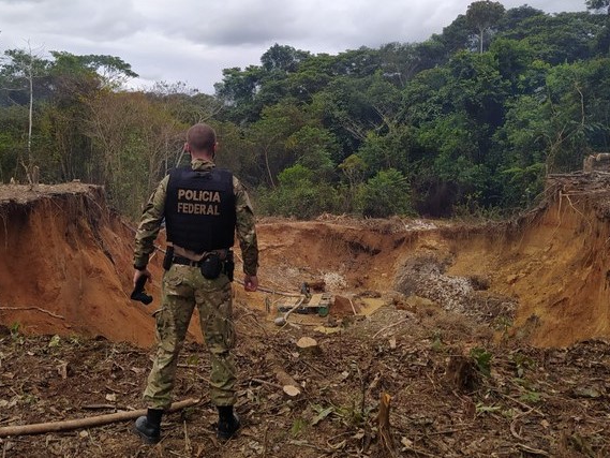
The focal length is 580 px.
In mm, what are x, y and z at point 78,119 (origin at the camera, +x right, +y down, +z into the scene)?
(-7177, -3472, 17935)

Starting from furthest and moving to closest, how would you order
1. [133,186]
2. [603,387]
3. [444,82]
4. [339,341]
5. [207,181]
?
[444,82] > [133,186] > [339,341] > [603,387] > [207,181]

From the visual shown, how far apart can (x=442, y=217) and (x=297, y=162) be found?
21.7 feet

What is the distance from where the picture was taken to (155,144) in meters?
19.1

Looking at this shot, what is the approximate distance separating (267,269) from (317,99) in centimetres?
1295

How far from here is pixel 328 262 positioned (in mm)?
18790

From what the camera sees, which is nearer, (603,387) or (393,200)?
(603,387)

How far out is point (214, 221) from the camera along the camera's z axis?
11.7ft

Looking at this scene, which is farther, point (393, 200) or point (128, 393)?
point (393, 200)

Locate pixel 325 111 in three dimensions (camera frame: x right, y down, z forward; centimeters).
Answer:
(95, -560, 2759)

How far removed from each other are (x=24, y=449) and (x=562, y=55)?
29565mm

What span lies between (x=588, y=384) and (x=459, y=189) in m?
19.7

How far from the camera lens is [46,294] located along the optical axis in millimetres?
8501

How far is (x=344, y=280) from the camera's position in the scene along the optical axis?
18006 millimetres

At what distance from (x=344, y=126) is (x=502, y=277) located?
557 inches

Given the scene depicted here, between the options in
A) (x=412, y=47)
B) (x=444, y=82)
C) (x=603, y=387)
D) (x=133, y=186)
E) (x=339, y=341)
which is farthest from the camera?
(x=412, y=47)

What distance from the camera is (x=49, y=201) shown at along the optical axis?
31.0 feet

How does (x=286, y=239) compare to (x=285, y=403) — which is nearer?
(x=285, y=403)

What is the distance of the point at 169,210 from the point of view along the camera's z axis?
359 cm

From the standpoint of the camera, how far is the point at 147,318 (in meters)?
9.69

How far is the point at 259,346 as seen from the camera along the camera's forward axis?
5254mm

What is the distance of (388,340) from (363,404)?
1672 mm

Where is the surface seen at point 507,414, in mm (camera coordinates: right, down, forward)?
(1323, 1215, 3882)
